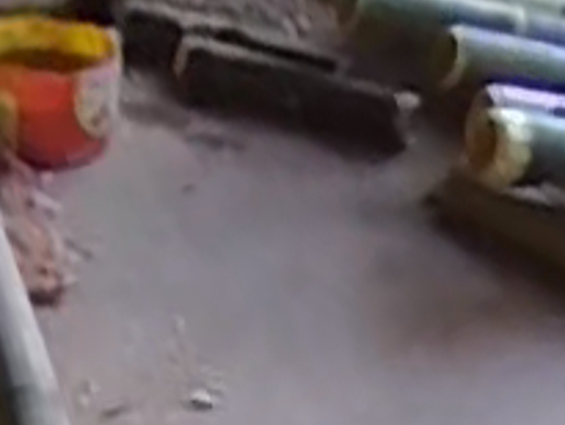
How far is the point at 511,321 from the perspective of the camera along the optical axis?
1398mm

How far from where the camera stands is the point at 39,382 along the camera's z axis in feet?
3.87

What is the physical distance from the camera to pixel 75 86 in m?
1.52

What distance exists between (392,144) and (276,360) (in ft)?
1.34

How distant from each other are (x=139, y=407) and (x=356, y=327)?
0.22m

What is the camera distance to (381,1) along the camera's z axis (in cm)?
162.2

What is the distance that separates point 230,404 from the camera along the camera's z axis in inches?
49.74

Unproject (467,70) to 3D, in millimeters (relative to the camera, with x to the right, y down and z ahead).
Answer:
(170, -130, 1527)

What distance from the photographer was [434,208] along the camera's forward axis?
1.53 metres

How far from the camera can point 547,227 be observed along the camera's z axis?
4.725ft

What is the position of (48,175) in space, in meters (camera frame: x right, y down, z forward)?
(-0.218, -0.034, 1.557)

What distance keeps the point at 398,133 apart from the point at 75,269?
0.39 m

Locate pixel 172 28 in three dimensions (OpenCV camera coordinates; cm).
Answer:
(-11.9, -19.8, 181.1)

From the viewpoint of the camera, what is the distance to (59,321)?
1326mm

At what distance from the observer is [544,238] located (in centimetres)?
143.7
